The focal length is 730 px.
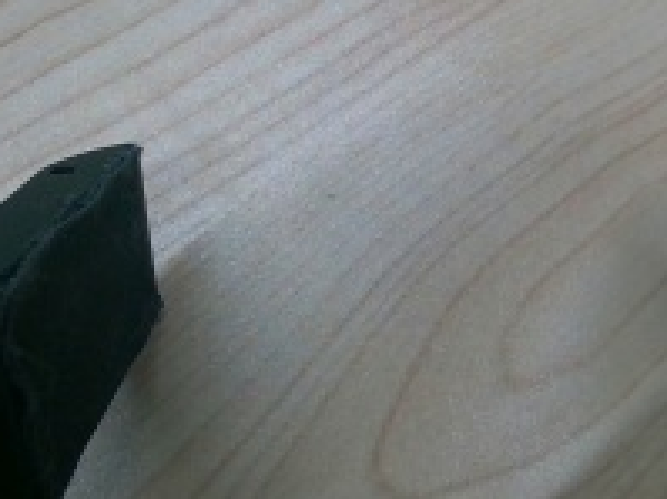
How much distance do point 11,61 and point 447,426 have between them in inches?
3.57

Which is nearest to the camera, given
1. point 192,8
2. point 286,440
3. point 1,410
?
point 1,410

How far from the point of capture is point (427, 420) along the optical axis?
0.10 meters

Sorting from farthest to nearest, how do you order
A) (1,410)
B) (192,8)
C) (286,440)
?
(192,8), (286,440), (1,410)

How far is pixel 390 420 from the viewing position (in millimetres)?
103

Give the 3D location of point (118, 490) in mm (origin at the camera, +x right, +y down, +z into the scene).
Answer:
(-29, 33, 102)

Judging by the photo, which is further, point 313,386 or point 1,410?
point 313,386

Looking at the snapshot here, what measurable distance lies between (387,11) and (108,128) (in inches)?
1.96

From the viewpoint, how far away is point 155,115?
0.12 m

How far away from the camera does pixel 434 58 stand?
0.390 ft

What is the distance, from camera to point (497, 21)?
0.12 metres

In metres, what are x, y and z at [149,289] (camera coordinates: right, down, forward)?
(-0.025, 0.005, 0.103)

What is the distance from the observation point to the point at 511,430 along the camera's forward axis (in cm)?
10.1

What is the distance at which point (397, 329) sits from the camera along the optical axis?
0.11 metres

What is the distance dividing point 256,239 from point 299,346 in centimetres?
1.8

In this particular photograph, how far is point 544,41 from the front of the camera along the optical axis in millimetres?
118

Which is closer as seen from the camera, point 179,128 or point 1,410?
point 1,410

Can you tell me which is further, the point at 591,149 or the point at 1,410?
the point at 591,149

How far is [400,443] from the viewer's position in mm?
102

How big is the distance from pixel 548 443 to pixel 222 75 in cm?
7.5

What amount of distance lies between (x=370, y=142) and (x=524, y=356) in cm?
4.0

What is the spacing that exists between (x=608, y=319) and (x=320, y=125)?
0.05 meters

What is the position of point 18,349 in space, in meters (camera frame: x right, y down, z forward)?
(-0.027, 0.009, 0.066)
